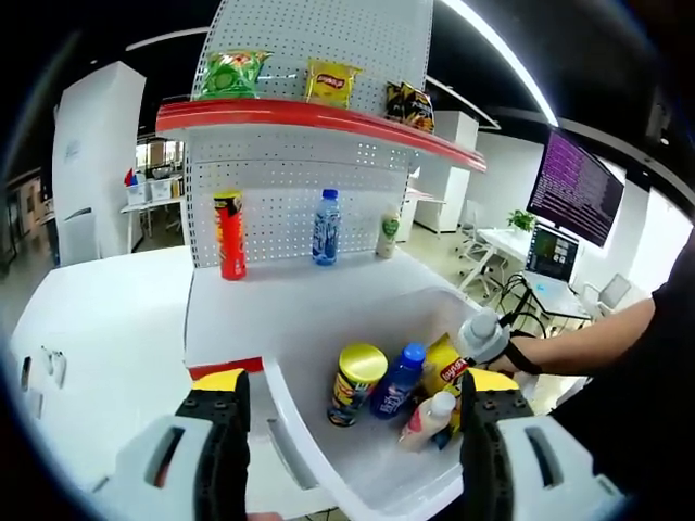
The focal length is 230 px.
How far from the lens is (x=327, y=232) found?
1.959 ft

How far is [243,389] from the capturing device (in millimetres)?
89

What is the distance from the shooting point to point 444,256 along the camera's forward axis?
11.127ft

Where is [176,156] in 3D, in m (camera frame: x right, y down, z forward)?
(-3.581, -2.147, 3.173)

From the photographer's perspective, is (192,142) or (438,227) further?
(438,227)

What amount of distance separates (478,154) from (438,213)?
4.090 metres

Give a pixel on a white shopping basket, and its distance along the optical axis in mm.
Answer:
(285, 418), 194 mm

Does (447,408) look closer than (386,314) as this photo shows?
Yes

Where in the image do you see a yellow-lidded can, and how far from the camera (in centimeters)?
[356, 382], 28.6 centimeters

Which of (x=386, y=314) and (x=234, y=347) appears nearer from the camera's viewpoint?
(x=234, y=347)

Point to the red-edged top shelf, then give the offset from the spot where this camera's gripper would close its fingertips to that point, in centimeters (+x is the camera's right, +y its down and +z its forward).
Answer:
(315, 117), offset (-5.2, -25.4, 14.6)

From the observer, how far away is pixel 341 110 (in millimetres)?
285

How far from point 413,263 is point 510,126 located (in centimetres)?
521.5

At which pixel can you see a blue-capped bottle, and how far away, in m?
(397,380), 0.339 m

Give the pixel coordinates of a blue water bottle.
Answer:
[326,227]

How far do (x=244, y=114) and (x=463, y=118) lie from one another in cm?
470.1

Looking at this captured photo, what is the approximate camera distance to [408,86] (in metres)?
0.506

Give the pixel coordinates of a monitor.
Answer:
(573, 187)

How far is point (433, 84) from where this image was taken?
2534 millimetres

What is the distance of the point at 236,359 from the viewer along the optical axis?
312 mm

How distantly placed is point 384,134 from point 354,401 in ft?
1.421

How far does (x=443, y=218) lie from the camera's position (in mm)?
4335

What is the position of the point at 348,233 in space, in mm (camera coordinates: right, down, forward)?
(-21, -96, 740)
